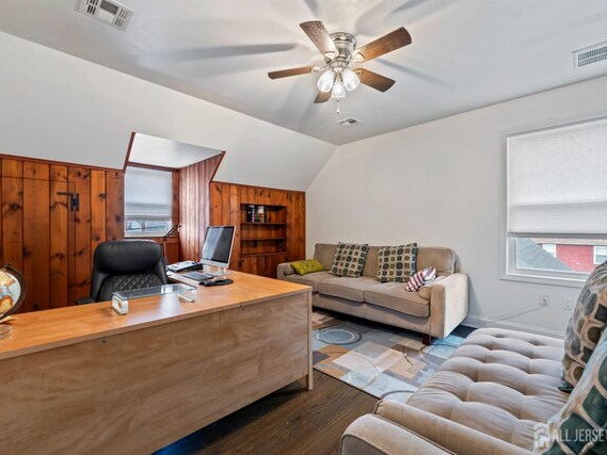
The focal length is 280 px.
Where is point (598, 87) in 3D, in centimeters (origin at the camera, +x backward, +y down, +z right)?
(-255, -129, 272)

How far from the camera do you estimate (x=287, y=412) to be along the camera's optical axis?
181 cm

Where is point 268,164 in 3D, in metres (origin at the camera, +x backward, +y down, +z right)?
(-4.37, -0.99, -0.55)

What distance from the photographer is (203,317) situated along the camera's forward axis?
153 cm

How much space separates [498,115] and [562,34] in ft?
3.89

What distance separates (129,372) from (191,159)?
357cm

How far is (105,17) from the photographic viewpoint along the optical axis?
5.93 feet

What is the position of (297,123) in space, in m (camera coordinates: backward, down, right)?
(-3.66, -1.37, -0.08)

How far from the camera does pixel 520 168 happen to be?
302 cm

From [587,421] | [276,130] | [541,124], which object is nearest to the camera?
[587,421]

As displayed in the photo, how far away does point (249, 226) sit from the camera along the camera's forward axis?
4861 mm

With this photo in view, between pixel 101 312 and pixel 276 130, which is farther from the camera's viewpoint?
pixel 276 130

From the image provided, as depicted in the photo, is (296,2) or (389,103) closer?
(296,2)

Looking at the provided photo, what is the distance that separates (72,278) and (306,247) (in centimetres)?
348

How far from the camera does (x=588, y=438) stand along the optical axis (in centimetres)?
63

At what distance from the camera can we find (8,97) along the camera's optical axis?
2.30 m

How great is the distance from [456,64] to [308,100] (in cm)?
139

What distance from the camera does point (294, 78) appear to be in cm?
254

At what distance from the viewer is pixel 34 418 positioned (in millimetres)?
1072

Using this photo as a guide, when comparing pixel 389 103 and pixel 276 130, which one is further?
pixel 276 130

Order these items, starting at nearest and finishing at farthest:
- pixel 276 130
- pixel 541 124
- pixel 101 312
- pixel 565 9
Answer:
1. pixel 101 312
2. pixel 565 9
3. pixel 541 124
4. pixel 276 130

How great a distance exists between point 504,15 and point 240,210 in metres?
3.76

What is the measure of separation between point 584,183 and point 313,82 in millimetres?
2760
